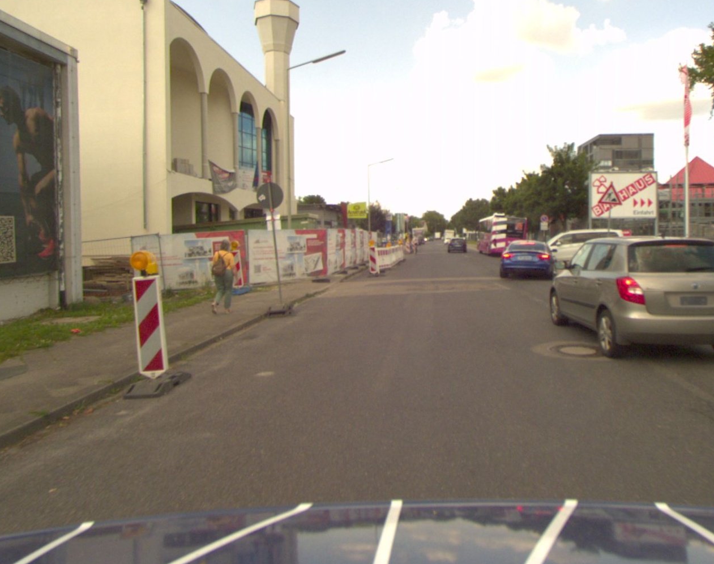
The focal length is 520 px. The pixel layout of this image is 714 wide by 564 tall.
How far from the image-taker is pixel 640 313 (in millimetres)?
5203

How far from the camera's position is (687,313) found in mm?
4879

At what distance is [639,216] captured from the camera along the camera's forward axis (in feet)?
101

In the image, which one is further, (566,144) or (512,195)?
(512,195)

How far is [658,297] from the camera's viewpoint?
5102 millimetres

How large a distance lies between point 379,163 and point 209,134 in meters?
20.2

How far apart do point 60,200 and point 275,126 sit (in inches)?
933

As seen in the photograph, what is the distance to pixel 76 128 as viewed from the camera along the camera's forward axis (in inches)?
633

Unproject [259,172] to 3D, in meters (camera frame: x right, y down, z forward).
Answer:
(-6.23, -7.19, 33.96)

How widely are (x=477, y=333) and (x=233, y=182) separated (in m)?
22.8

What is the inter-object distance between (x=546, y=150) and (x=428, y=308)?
126ft

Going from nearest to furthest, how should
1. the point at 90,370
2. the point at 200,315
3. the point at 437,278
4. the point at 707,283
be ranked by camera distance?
the point at 707,283, the point at 90,370, the point at 200,315, the point at 437,278

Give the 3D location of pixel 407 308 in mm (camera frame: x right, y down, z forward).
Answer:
(1240, 595, 12123)

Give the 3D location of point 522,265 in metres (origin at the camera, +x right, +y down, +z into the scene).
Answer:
(5.58, -0.55, 16.84)

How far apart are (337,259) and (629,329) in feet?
53.0

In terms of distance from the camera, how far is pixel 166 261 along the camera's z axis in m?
16.6

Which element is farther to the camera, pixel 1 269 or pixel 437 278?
pixel 437 278

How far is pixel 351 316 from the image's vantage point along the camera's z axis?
446 inches

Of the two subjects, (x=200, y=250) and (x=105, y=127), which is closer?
(x=200, y=250)

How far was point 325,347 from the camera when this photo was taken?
8.23 metres

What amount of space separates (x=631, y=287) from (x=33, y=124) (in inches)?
621

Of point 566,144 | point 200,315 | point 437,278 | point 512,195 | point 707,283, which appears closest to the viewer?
point 707,283

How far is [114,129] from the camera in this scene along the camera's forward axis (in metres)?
21.5
